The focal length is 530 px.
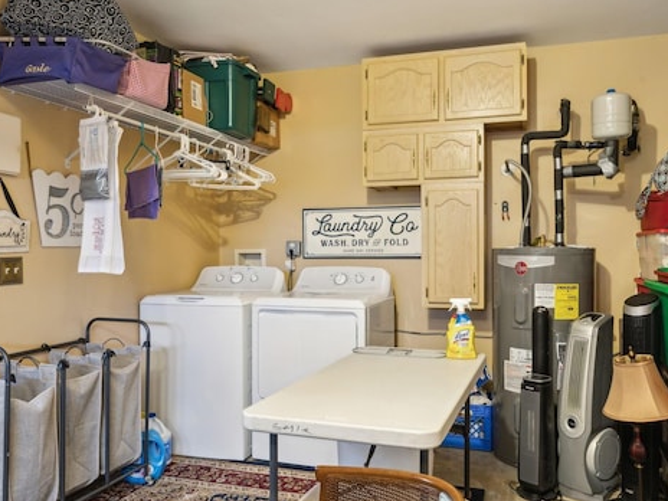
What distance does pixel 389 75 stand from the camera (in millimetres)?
3416

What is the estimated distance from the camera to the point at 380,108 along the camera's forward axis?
3437 millimetres

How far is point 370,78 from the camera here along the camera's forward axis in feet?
11.4

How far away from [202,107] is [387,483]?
2735mm

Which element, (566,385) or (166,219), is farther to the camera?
(166,219)

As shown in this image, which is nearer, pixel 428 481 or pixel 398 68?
pixel 428 481

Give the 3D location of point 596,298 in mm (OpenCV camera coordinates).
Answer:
(1701, 311, 3326)

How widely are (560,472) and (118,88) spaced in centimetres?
288

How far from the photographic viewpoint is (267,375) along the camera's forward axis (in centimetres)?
316

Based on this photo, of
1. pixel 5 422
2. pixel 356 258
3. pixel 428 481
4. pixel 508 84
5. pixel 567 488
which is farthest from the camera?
pixel 356 258

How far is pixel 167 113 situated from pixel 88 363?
4.51 feet

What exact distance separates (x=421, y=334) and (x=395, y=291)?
351 mm

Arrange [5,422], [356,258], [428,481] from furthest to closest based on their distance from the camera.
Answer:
[356,258] → [5,422] → [428,481]

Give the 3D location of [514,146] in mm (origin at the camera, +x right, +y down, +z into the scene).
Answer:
(1213, -699, 3496)

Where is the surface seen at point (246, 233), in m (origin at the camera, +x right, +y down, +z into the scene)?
(-0.66, -0.13, 4.15)

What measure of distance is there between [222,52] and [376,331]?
2112mm

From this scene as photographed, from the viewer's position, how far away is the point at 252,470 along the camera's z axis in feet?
9.97

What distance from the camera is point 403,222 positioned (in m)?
3.72

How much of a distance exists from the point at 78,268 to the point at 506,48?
267cm

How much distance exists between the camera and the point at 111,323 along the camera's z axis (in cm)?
315

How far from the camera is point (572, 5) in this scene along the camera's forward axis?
2844mm

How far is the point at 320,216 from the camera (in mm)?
3942

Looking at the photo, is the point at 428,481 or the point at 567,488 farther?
the point at 567,488
